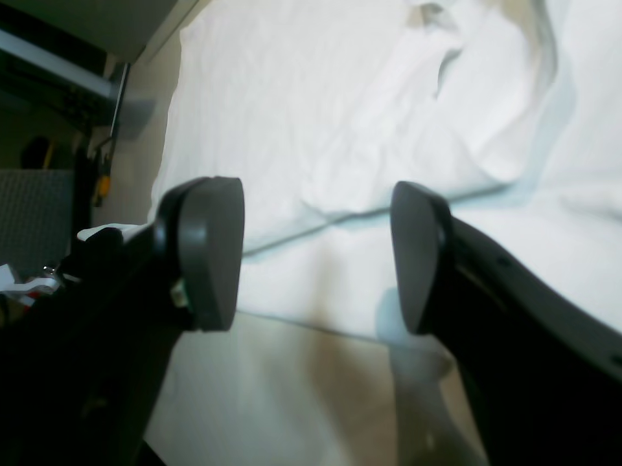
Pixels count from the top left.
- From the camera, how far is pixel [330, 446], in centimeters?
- about 21.6 centimeters
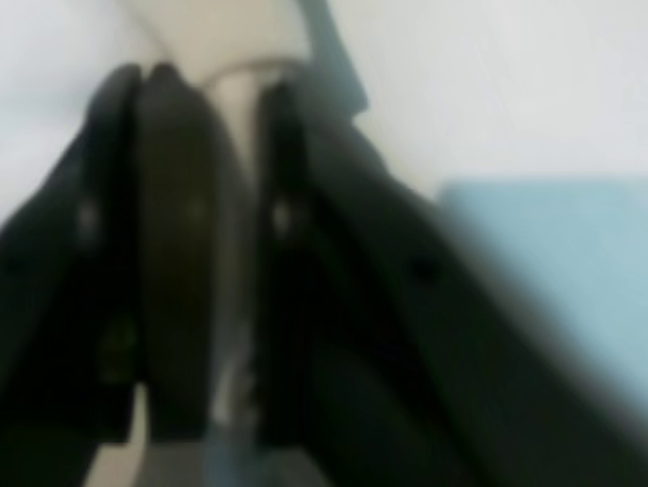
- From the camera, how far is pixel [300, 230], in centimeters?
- about 9.1 centimeters
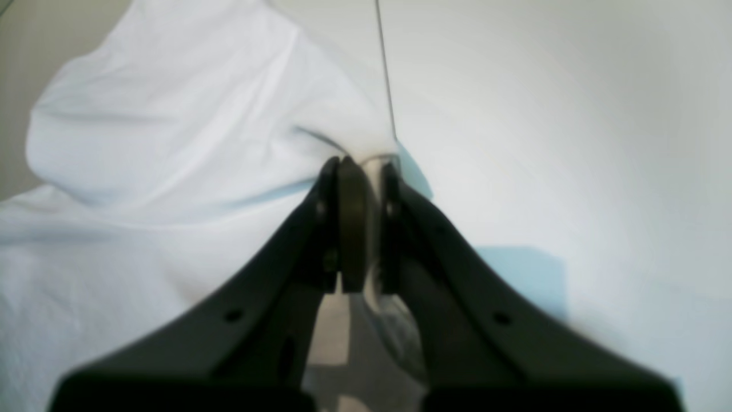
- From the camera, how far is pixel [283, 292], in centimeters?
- about 6.5 centimeters
